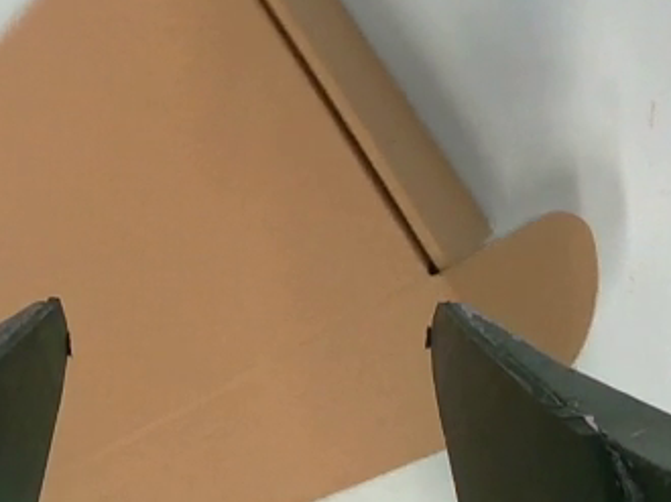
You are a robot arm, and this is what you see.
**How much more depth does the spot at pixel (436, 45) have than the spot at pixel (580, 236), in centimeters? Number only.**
5.4

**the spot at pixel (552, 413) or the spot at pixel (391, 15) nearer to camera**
spot at pixel (552, 413)

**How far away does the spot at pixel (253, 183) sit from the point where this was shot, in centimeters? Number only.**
31.4

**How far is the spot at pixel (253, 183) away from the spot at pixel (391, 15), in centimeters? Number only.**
9.5

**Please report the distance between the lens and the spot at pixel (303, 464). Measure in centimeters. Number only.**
33.9

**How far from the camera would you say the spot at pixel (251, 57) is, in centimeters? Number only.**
30.0

